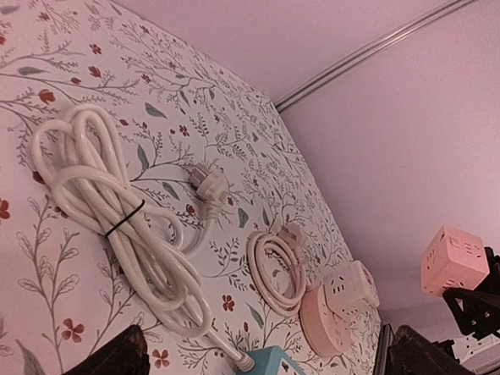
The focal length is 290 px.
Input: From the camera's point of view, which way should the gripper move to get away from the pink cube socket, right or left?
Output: left
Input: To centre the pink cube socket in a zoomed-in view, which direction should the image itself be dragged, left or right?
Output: left
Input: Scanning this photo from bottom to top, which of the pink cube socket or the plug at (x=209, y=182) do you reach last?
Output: the plug
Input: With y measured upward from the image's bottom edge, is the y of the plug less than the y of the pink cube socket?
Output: no
